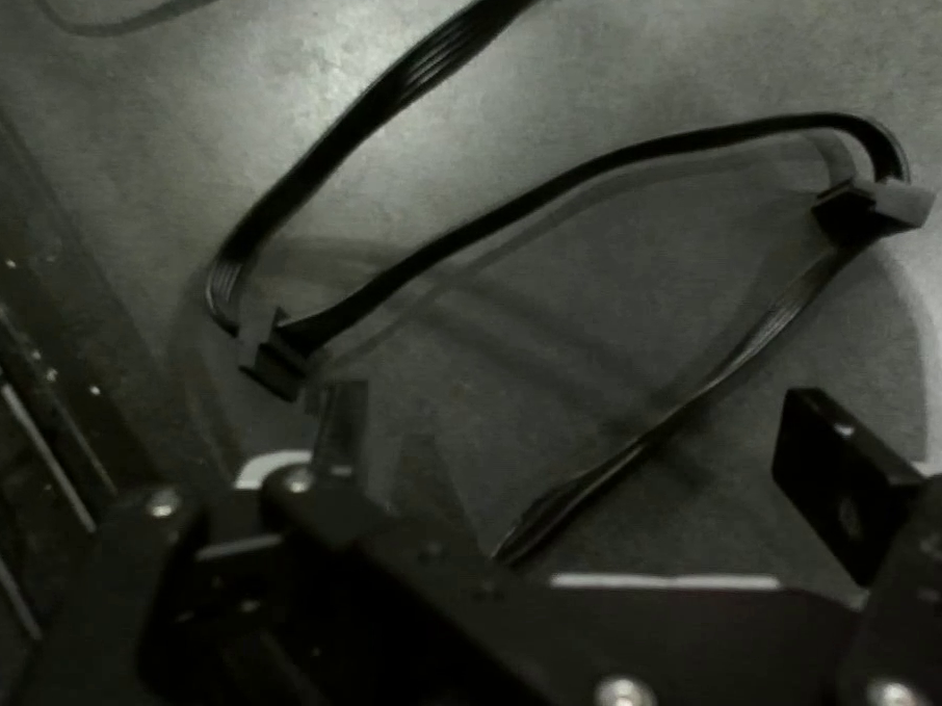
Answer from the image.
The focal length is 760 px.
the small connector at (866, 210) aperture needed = 2.4 cm
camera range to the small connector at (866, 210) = 16.6 cm
